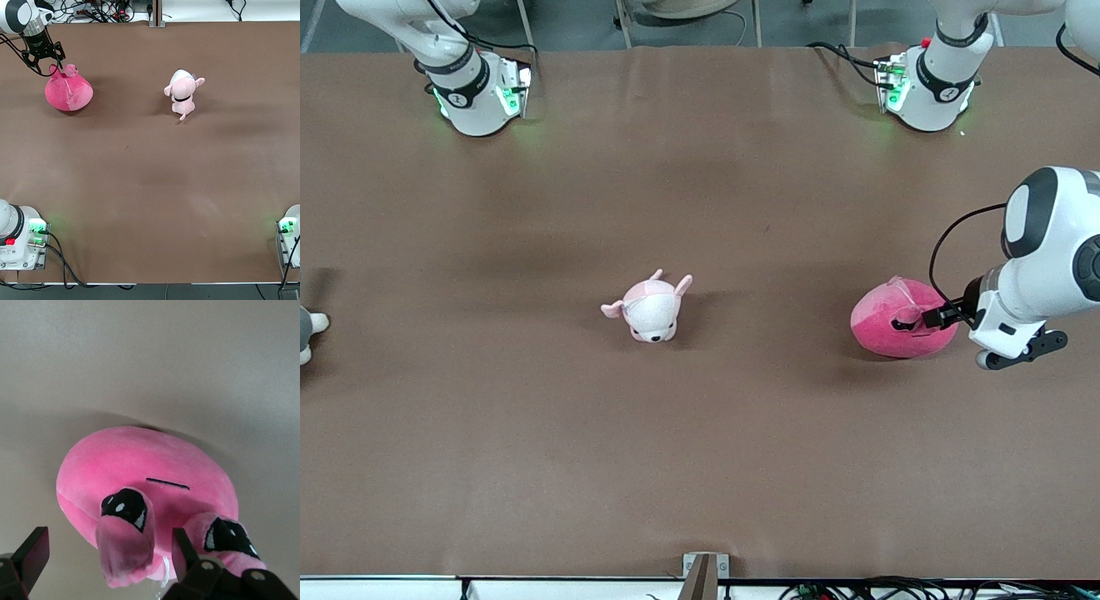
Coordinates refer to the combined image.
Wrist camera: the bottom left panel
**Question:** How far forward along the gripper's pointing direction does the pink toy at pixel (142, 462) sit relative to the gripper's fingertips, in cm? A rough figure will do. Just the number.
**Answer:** 3

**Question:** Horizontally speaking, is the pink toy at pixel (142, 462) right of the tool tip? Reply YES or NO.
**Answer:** YES

